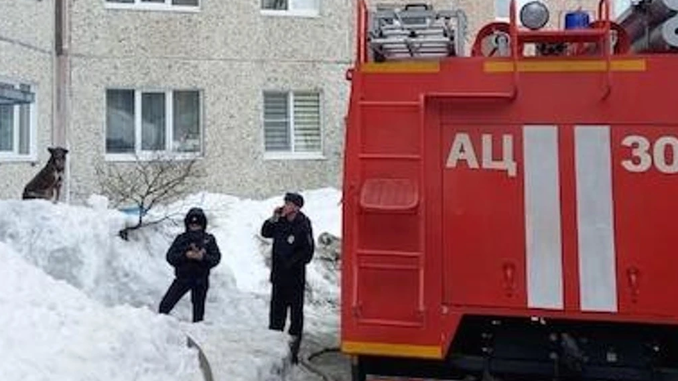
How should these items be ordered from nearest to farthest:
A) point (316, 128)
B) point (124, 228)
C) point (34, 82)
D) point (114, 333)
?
point (114, 333)
point (124, 228)
point (34, 82)
point (316, 128)

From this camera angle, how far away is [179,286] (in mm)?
9464

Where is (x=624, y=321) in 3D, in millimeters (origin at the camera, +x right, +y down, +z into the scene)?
(1546, 715, 4910)

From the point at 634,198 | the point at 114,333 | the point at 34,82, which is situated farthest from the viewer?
the point at 34,82

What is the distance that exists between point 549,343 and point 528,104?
138 cm

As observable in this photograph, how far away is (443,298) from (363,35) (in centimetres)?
166

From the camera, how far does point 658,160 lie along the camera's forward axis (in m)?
4.95

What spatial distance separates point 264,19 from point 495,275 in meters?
13.3

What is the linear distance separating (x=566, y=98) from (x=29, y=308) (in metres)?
4.04

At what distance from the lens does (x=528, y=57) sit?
5.09 meters

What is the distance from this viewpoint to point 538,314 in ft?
16.2

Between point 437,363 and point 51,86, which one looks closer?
point 437,363

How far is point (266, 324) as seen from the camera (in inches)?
415

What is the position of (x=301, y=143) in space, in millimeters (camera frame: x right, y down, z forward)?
(-793, -967, 17616)

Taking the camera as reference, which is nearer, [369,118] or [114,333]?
[369,118]

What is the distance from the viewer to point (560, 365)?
5.05 m

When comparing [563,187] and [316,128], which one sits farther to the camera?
[316,128]

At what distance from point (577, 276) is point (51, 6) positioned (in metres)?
13.0

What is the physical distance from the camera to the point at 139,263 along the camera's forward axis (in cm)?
1189

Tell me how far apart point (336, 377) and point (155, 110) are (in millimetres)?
9830

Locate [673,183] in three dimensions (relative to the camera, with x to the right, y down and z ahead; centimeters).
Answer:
(182, -4, 493)

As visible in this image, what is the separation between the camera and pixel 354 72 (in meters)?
5.14

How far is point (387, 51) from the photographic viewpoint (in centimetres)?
528
